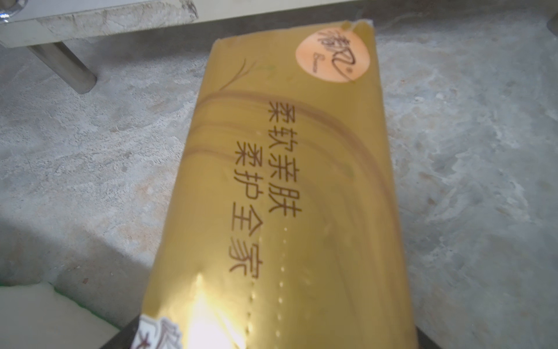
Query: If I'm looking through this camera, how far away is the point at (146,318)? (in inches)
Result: About 2.0 inches from the camera.
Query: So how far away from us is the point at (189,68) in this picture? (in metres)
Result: It's 0.209 metres away.
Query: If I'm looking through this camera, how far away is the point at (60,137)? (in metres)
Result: 0.195 metres, roughly.
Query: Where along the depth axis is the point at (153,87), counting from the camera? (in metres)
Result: Somewhere near 0.205 metres.
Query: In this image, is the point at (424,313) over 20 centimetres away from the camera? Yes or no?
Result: no
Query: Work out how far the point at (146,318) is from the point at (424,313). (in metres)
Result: 0.136 metres or so.
